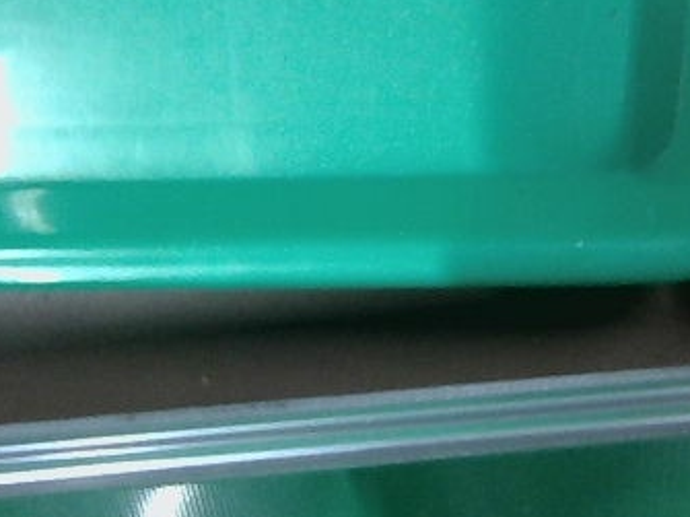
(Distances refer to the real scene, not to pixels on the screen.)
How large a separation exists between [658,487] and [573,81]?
0.319 ft

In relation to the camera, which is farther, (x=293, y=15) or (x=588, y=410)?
(x=293, y=15)

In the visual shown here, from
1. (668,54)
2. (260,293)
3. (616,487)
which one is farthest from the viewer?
(260,293)

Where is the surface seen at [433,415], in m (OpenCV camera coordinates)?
(0.019, 0.033, 0.199)

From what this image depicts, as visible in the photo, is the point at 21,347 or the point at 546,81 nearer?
the point at 546,81

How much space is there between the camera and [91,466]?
0.19 meters

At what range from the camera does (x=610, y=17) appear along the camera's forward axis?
0.23m

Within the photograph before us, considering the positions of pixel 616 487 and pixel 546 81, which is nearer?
pixel 616 487

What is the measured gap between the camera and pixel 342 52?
0.23 meters

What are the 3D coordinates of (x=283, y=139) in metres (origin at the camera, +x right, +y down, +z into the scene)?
(-0.015, -0.029, 0.235)

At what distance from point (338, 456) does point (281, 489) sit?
1.4 cm

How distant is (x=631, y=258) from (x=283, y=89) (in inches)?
3.58

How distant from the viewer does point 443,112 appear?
23.2cm

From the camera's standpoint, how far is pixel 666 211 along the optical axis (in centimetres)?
22.5

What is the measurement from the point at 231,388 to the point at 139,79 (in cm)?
8.4

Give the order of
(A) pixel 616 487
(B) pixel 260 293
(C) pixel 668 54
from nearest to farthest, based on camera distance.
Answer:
(A) pixel 616 487 → (C) pixel 668 54 → (B) pixel 260 293

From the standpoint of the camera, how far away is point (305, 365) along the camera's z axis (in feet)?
0.83

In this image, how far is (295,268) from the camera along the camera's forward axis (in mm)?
221

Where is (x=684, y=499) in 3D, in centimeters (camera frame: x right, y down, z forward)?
(6.7, 4.8, 18.7)

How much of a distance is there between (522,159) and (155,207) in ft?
0.30

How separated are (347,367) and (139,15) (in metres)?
0.10

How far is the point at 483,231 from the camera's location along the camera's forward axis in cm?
22.7

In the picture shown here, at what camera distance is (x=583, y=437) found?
18.5 centimetres
